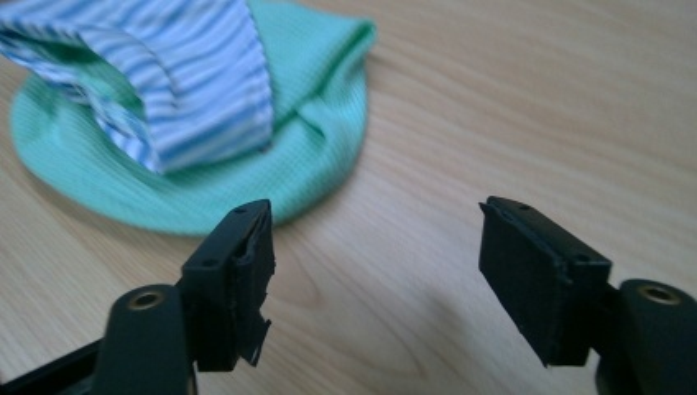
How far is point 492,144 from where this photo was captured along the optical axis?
158mm

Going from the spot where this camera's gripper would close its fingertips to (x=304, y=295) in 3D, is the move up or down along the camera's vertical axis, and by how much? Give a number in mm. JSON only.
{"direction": "down", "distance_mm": 28}

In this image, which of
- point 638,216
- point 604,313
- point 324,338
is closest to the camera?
point 604,313

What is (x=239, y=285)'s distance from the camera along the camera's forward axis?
0.070m

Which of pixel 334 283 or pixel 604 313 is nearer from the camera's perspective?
pixel 604 313

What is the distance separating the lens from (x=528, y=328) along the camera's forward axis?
76mm

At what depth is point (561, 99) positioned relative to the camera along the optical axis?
0.171 metres

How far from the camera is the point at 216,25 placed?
0.173 metres

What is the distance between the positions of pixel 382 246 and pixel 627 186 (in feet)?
0.341

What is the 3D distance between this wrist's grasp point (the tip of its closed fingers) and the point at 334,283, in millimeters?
31

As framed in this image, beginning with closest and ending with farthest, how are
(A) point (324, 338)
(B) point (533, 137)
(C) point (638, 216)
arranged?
(A) point (324, 338)
(C) point (638, 216)
(B) point (533, 137)

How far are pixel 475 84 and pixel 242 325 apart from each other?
0.159 meters

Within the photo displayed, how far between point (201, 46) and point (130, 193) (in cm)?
7.6

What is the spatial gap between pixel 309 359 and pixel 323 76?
118mm

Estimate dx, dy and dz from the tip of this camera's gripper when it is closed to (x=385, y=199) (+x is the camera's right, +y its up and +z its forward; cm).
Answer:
(0.6, 0.5, 3.1)

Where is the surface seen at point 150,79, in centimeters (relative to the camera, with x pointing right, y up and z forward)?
(-8.0, 4.8, 14.4)

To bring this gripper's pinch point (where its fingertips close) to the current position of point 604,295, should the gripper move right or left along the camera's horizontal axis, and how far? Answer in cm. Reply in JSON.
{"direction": "right", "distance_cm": 3.9}

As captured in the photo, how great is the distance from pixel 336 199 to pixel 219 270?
0.273 feet

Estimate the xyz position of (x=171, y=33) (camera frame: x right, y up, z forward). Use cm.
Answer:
(-8.5, 7.9, 17.2)

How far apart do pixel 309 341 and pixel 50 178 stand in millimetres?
126

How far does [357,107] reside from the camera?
166 mm

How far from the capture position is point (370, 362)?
0.370ft

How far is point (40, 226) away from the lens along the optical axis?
141mm

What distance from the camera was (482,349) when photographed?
0.374ft

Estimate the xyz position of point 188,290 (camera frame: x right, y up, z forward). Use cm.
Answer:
(-2.9, -1.7, 6.5)

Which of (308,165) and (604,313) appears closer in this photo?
(604,313)
